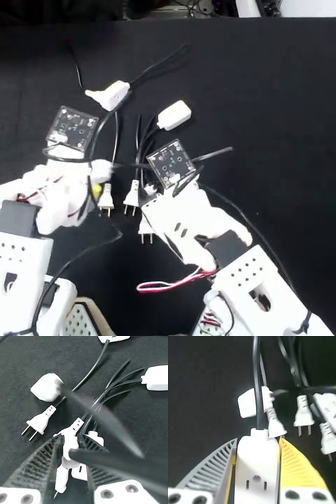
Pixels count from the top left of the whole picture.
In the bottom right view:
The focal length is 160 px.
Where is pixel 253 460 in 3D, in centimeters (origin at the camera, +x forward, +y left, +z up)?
(10.9, -0.1, -2.7)

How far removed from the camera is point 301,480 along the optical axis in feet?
0.274

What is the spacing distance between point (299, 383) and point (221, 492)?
17.8 centimetres

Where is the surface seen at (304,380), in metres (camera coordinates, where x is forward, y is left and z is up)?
(0.213, -0.070, 0.052)

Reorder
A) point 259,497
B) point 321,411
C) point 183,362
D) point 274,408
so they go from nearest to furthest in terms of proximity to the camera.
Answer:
point 259,497 < point 321,411 < point 274,408 < point 183,362

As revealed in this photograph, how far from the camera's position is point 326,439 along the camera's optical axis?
0.202 m

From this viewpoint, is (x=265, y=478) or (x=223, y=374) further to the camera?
(x=223, y=374)

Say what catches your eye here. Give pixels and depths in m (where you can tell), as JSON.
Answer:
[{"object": "outlet socket", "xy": [256, 465], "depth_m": 0.109}, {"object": "black cord", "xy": [256, 378]}]

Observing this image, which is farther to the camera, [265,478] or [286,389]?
[286,389]

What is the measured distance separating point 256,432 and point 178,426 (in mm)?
165

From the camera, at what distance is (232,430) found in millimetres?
228

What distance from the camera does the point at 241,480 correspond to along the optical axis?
0.368 ft

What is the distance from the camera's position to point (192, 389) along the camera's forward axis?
0.238m

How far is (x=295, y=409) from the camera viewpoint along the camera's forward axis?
22.2cm

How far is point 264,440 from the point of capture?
4.46 inches

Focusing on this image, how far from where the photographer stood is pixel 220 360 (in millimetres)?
237

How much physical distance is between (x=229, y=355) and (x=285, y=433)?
0.142m

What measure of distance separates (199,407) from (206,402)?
0.039ft
